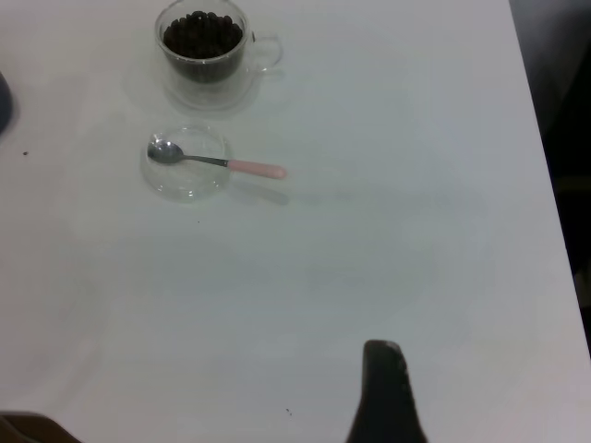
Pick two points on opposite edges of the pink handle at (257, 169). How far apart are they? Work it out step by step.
Actual span ≈ 5.8 cm
Edges: (228, 164), (286, 174)
Apparent span = √((286 - 228)² + (174 - 164)²) = 59 px
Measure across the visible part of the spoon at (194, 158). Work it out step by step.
Actual span ≈ 13.5 cm
Edges: (147, 148), (280, 178)
Apparent span = √((280 - 147)² + (178 - 148)²) = 136 px
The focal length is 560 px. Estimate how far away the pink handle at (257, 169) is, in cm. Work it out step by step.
Distance from the camera = focal length × actual span / apparent span = 560 × 5.8 / 59 = 55.1 cm
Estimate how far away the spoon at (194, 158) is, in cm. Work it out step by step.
Distance from the camera = focal length × actual span / apparent span = 560 × 13.5 / 136 = 55.6 cm
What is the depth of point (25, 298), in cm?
47.7
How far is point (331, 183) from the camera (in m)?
0.544
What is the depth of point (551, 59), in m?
0.973
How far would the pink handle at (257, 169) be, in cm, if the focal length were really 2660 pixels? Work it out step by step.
Distance from the camera = focal length × actual span / apparent span = 2660 × 5.8 / 59 = 261.5 cm
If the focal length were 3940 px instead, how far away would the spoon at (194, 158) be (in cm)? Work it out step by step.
Distance from the camera = focal length × actual span / apparent span = 3940 × 13.5 / 136 = 391.1 cm
